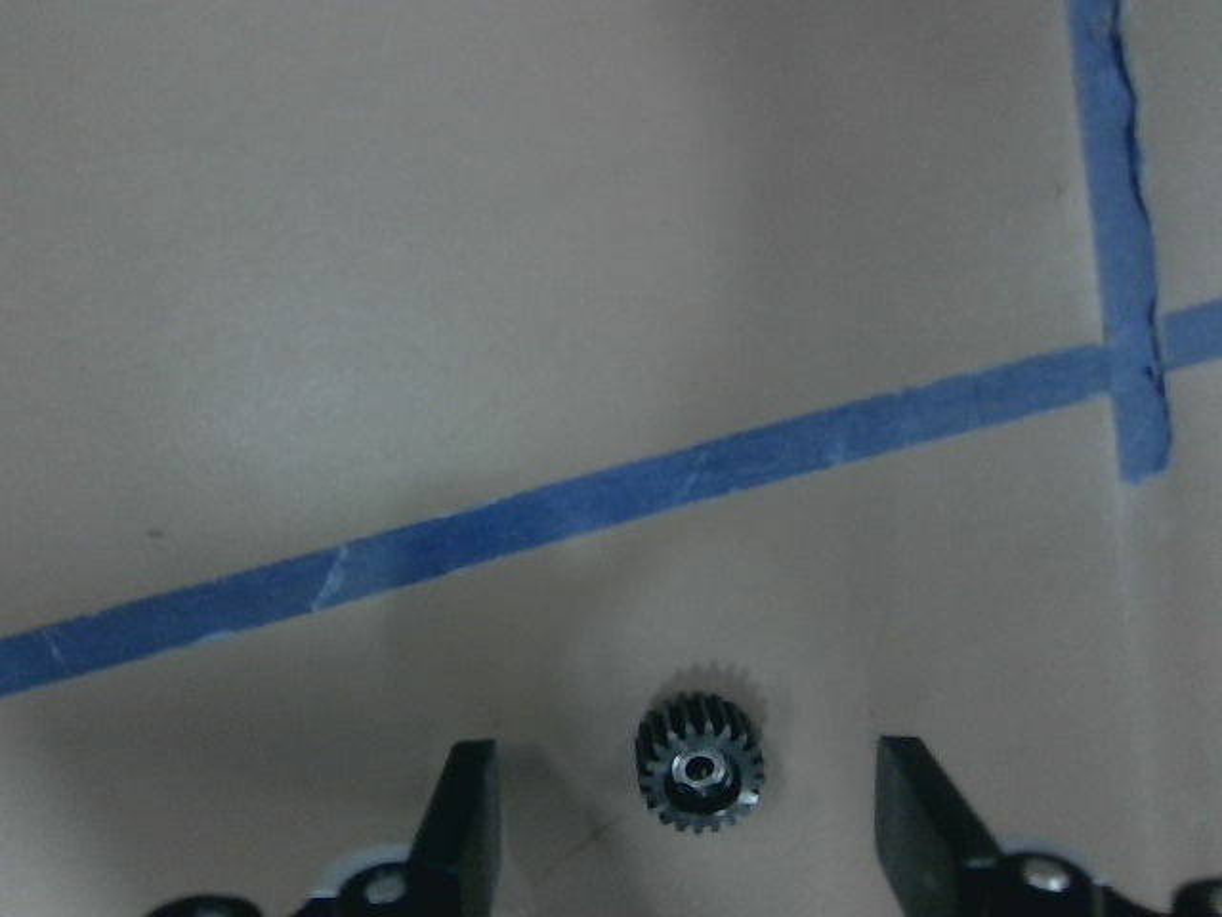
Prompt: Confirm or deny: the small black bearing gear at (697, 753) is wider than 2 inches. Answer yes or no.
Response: No

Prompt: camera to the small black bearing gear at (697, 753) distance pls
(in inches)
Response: 6.1

